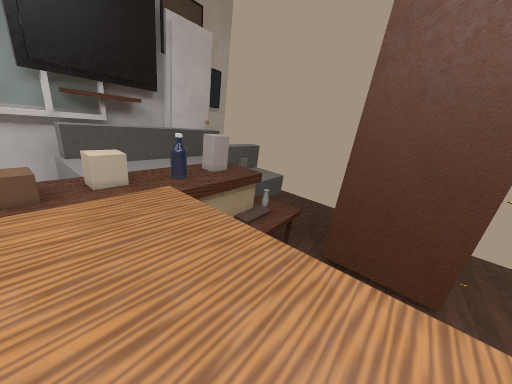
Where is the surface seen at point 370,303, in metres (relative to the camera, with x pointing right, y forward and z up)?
(0.226, 0.407, -0.220)

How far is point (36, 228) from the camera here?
1.602 ft

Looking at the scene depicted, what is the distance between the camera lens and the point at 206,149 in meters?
1.572

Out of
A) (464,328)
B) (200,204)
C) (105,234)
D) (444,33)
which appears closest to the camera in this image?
(105,234)

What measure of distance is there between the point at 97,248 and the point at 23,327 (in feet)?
0.591

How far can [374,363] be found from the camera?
11.86 inches

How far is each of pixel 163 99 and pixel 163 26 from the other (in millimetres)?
801

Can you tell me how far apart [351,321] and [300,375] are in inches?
5.55

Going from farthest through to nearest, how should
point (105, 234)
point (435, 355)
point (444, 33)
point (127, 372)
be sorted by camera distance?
point (444, 33)
point (105, 234)
point (435, 355)
point (127, 372)

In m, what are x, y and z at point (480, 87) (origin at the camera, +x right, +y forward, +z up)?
(1.293, 1.188, 0.602)

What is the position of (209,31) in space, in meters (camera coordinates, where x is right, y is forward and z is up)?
(-0.646, 2.864, 2.229)

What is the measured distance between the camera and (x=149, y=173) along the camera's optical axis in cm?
135.5

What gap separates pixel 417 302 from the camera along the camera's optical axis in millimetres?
1654

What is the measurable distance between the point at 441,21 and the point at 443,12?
0.045m

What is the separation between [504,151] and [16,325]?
2014 mm

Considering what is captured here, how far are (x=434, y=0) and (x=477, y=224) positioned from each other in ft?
4.562

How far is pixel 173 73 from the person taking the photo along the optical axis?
2.609m

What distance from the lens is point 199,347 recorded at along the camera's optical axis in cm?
29.0

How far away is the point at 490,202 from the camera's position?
4.115ft

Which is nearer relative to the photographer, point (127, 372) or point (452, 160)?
point (127, 372)

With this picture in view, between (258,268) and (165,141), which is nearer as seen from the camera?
(258,268)

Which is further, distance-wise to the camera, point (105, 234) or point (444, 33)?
point (444, 33)

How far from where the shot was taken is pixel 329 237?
191.3 cm
